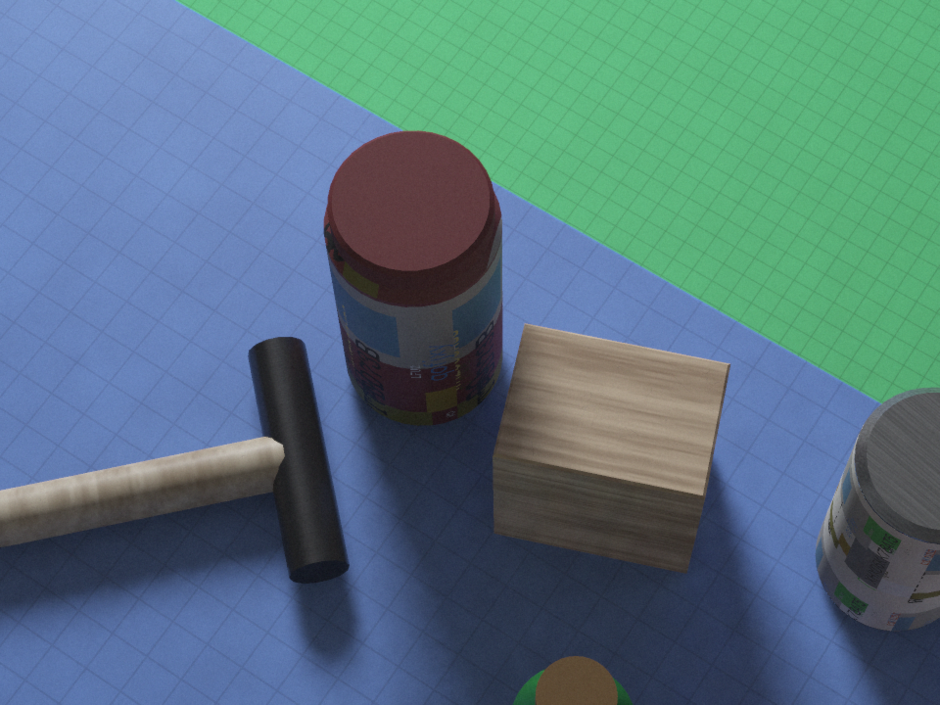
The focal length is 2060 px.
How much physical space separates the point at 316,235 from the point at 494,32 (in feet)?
3.44

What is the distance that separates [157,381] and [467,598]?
179 mm

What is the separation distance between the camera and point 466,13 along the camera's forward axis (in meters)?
2.01

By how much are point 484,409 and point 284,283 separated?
115mm

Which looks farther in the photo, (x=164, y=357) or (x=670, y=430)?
(x=164, y=357)

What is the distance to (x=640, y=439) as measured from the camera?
0.84 m

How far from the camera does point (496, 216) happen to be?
0.84 metres

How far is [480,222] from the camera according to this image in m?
0.82

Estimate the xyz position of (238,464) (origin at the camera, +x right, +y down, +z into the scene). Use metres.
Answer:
(-0.103, 0.050, 0.911)

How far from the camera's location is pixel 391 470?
3.069ft

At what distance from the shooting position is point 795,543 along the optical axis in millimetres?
918

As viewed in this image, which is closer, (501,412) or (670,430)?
(670,430)

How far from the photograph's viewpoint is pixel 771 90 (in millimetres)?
1966

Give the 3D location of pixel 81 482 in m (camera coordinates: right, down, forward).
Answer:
(-0.172, 0.057, 0.909)

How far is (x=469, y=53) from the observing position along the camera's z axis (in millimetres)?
1990

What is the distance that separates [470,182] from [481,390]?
136 mm

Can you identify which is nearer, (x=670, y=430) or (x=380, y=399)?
(x=670, y=430)
